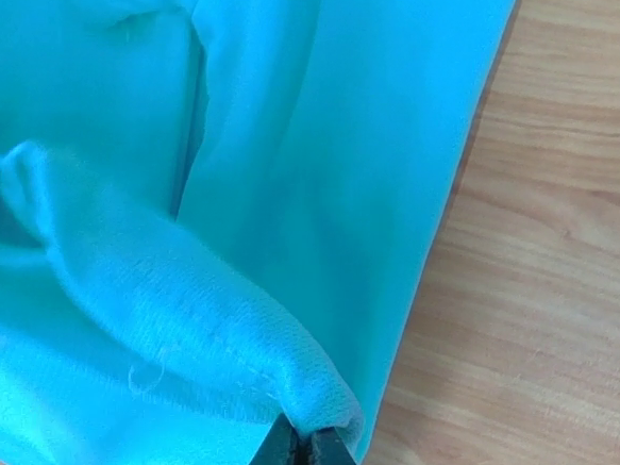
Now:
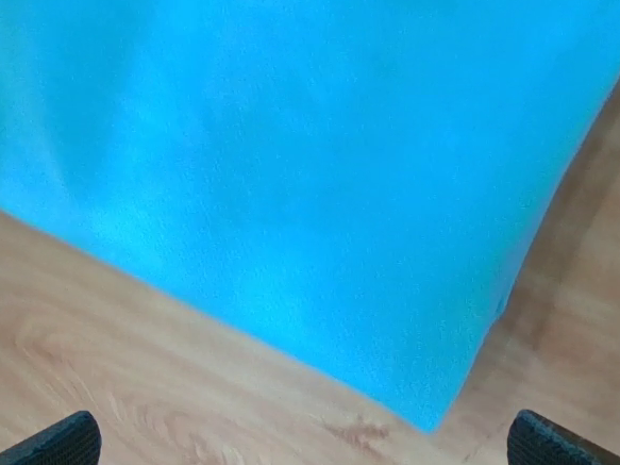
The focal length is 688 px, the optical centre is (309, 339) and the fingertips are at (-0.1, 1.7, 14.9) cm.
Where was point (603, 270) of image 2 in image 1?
[461, 385]
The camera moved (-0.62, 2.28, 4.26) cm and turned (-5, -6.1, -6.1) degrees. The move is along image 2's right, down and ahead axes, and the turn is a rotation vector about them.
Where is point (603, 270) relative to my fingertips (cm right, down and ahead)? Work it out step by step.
In image 1: (461, 385)
Lens distortion: small
Without the rotation = (461, 385) rotated by (5, 6.1, 6.1) degrees = (537, 346)
Shift in y = 346 - 270 = 76 px
Pixels from centre = 346 - 339 = 7 px
Depth = (focal length * move down - pixels from centre * move ahead) / shift = (688 * 2.28 - 7 * 4.26) / 76 = (1568.64 - 29.82) / 76 = 1538.82 / 76 = 20.2 cm
Right of the camera = (x - centre x) * depth / focal length = (603 - 309) * 20.2 / 688 = 8.6 cm
Down from the camera = (y - centre y) * depth / focal length = (270 - 339) * 20.2 / 688 = -2.0 cm
From the fingertips = (right, down, depth) - fingertips = (8.6, -2.0, 20.2) - (-0.1, 1.7, 14.9) = (8.7, -3.7, 5.3) cm
Is that point where the fingertips would close? no
